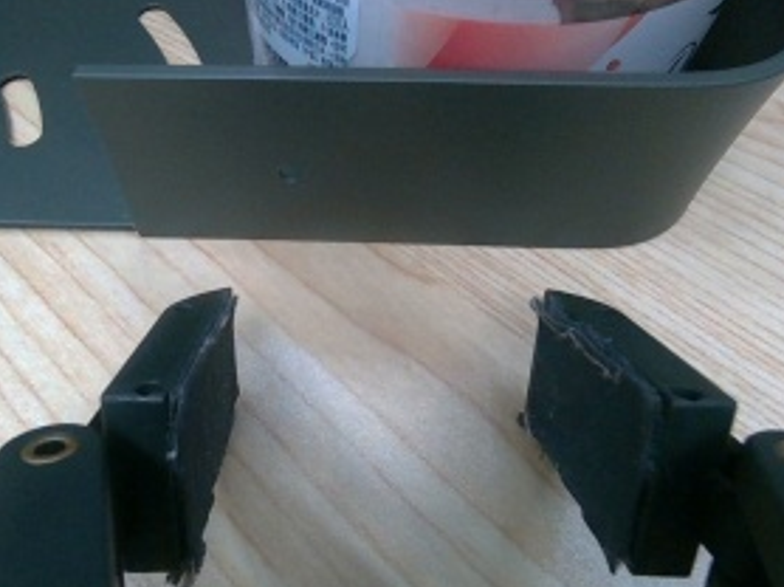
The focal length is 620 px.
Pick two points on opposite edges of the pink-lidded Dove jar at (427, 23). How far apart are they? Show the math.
Actual size: about 7.7 cm
Edge pixels: (252, 23), (709, 23)
Size in the image = 709 - 252 = 457 px
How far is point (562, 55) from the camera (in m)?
0.09
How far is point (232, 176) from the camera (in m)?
0.11
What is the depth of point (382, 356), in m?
0.11
